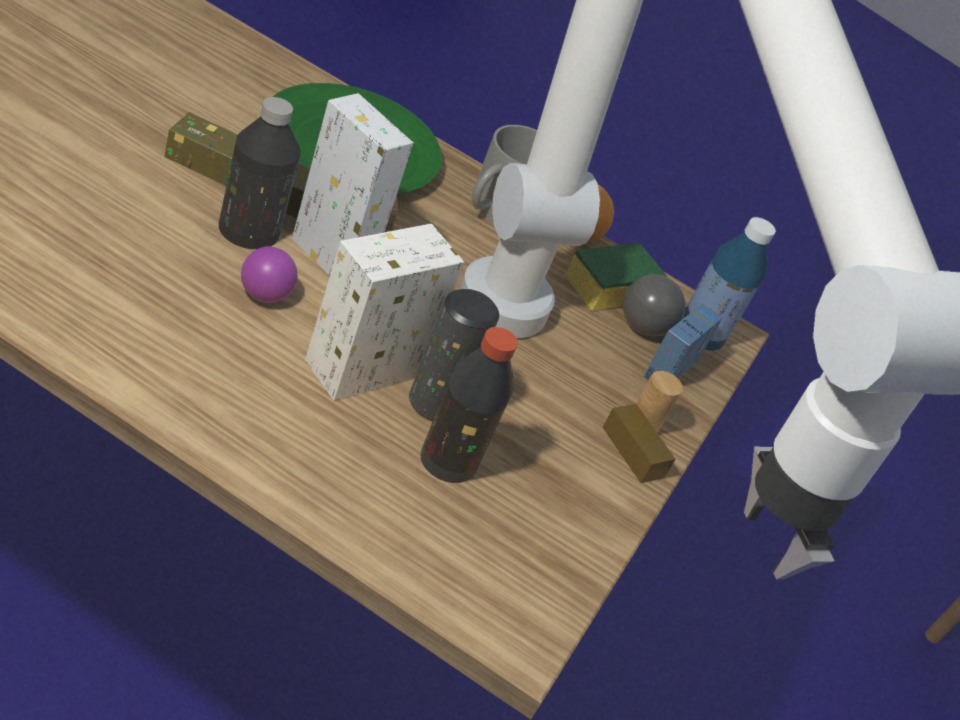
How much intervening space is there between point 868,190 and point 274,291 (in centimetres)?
63.0

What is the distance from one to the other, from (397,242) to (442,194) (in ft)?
1.199

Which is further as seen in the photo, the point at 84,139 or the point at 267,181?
the point at 84,139

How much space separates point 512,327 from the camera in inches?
52.38

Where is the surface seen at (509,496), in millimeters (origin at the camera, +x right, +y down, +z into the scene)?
(28, 129, 1179)

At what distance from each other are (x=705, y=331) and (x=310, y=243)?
434 mm

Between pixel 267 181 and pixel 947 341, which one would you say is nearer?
pixel 947 341

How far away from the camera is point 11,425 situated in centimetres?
201.2

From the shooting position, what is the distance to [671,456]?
124.4cm

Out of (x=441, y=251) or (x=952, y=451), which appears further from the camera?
(x=952, y=451)

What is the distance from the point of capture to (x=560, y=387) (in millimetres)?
1314

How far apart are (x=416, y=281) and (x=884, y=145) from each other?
455mm

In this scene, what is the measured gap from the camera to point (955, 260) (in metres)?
3.356

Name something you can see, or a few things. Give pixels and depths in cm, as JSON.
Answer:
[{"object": "ball", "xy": [653, 305], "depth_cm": 137.4}, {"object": "bottle", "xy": [471, 409], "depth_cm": 110.4}]

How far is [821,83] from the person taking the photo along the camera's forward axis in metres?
0.844

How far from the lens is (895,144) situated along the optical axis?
3755 mm

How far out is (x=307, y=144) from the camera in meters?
1.482

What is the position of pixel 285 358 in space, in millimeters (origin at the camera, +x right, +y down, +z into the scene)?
(-190, -1, 1220)
